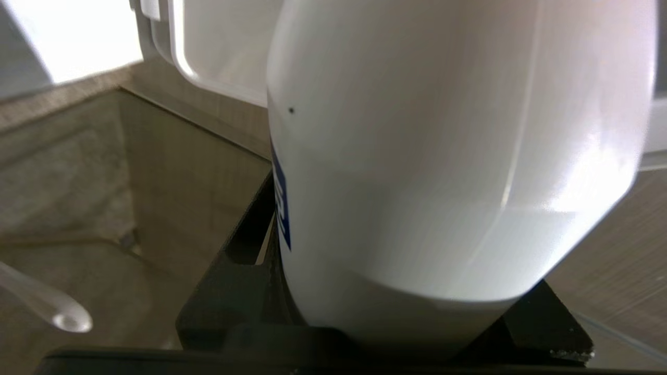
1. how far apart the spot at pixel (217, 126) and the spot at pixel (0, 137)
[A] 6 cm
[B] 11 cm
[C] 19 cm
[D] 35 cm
[D] 35 cm
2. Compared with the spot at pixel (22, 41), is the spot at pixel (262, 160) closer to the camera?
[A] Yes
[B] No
[B] No
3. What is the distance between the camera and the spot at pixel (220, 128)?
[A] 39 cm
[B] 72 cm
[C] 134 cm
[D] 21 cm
[B] 72 cm
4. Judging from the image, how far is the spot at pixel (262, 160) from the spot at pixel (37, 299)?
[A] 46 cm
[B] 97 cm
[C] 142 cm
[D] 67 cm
[A] 46 cm
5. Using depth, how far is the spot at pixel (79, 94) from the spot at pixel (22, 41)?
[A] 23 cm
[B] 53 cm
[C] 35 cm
[B] 53 cm
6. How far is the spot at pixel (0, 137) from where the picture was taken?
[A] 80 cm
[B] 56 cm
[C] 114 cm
[B] 56 cm
